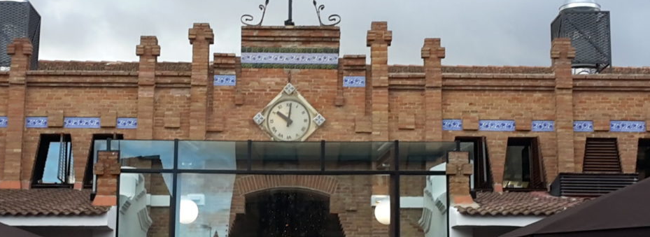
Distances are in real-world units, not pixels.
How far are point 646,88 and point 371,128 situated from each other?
5257mm

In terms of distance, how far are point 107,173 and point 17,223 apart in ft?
4.78

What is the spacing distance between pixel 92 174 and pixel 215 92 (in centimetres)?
268

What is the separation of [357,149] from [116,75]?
568 cm

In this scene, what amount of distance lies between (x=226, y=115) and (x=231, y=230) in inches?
155

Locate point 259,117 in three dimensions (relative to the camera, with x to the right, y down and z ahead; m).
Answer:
(-1.19, -0.02, 18.70)

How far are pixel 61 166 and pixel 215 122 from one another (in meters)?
2.98

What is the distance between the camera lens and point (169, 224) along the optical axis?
15259 millimetres

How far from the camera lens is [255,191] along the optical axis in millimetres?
15560

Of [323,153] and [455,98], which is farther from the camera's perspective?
[455,98]

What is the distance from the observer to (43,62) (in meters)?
22.0

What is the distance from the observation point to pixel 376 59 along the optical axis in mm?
19046

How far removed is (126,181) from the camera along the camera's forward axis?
15386 millimetres

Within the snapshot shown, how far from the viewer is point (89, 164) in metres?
18.8

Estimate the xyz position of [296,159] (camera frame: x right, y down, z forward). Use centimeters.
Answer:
(-44, 62, 1574)

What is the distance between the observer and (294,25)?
753 inches

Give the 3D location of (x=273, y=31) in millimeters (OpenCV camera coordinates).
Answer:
(-936, -1583, 18986)

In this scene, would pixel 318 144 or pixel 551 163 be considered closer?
pixel 318 144

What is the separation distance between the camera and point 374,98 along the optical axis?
18.9 metres

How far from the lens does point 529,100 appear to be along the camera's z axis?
63.7 ft
